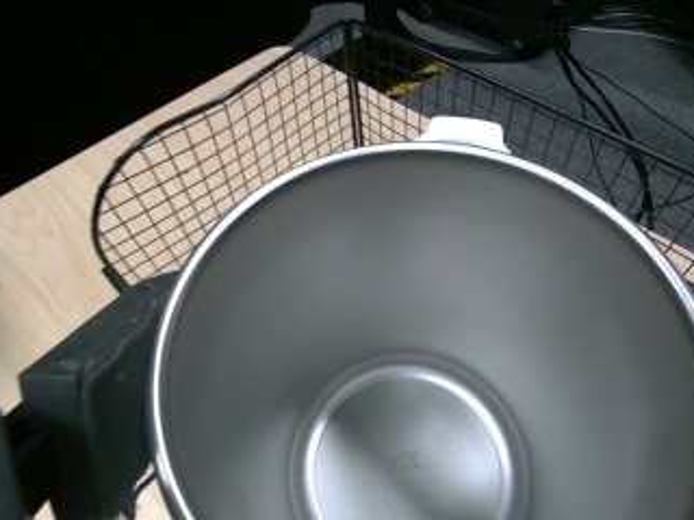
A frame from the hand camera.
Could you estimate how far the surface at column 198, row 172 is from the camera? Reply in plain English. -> The camera's distance to the surface at column 198, row 172 comes out to 45.8cm.
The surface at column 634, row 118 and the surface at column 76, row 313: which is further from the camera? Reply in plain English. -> Between the surface at column 634, row 118 and the surface at column 76, row 313, the one lying at greater depth is the surface at column 634, row 118.
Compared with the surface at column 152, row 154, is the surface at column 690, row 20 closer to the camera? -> no
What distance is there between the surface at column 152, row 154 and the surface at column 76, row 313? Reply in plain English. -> Measured point to point, the surface at column 152, row 154 and the surface at column 76, row 313 are 18.0cm apart.
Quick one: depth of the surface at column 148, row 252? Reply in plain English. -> The depth of the surface at column 148, row 252 is 40.4cm.
